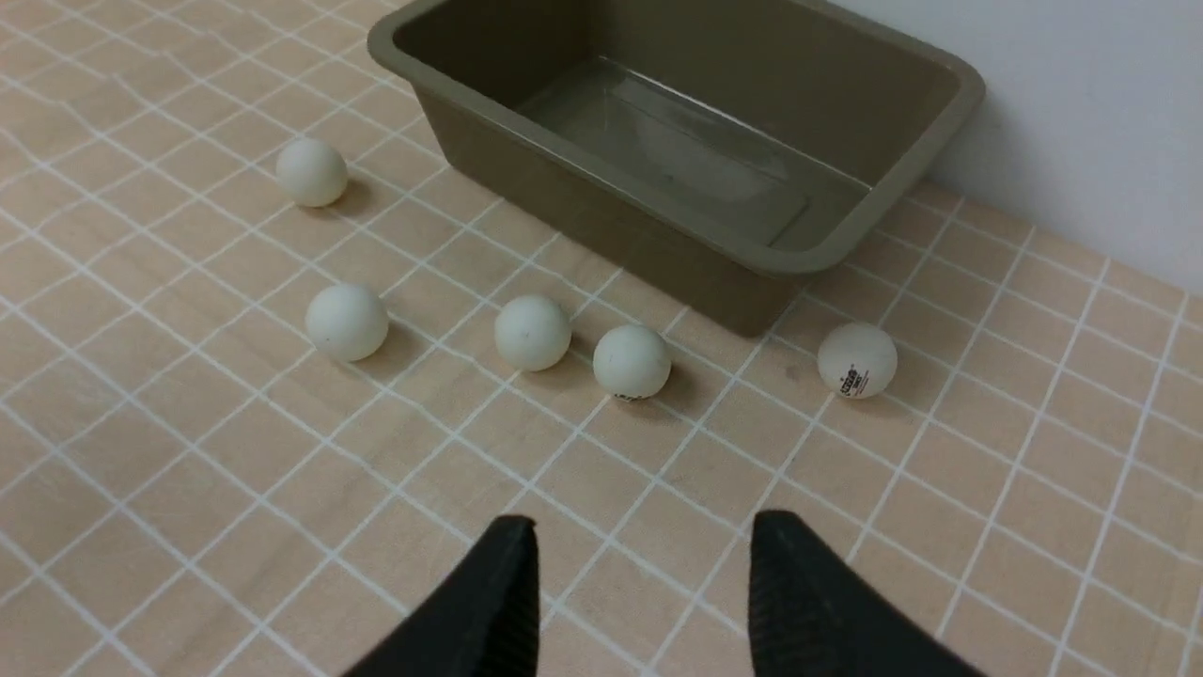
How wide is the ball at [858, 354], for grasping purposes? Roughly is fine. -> 4 centimetres
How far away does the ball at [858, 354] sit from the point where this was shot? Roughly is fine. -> 43 centimetres
